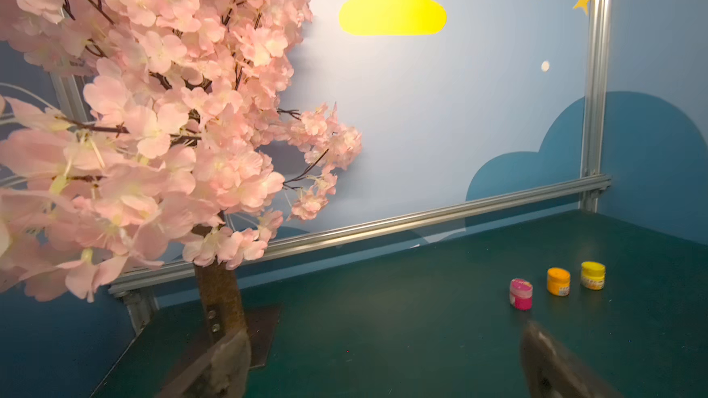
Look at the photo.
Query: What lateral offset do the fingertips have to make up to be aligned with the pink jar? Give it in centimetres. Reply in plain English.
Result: 21.9 cm to the right.
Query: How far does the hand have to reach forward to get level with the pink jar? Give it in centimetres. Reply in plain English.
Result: 24.5 cm along the approach axis.
